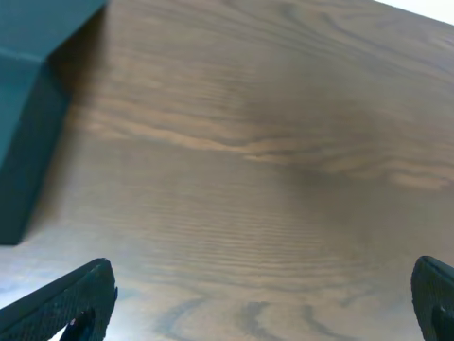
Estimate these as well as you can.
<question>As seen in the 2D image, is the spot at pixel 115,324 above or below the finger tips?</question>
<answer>Below</answer>
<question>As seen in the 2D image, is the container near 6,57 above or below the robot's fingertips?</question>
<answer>Above</answer>
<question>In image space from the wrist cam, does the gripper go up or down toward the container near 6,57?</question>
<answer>Up</answer>
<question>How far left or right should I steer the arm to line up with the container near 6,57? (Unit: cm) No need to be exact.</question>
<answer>Left by 25 cm</answer>
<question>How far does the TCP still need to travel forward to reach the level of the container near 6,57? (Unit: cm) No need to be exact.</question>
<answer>Roughly 25 cm</answer>
